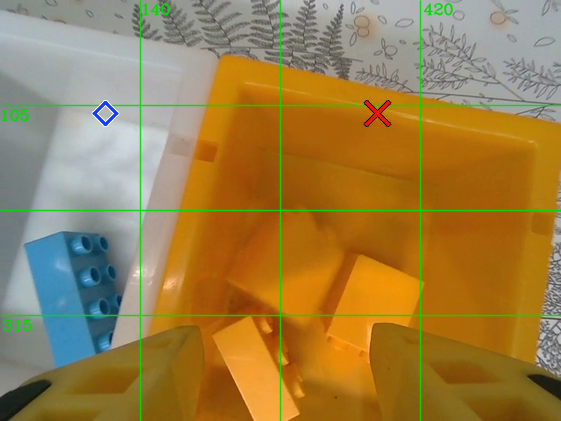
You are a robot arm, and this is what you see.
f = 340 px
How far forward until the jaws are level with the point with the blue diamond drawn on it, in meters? 0.13 meters
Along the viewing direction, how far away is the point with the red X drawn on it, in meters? 0.12 meters
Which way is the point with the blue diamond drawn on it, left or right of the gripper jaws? left
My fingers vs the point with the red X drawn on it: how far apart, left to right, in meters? 0.03 meters right
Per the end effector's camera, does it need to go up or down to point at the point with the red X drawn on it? up
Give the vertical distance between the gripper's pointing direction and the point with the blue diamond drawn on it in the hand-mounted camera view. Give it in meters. 0.04 meters up
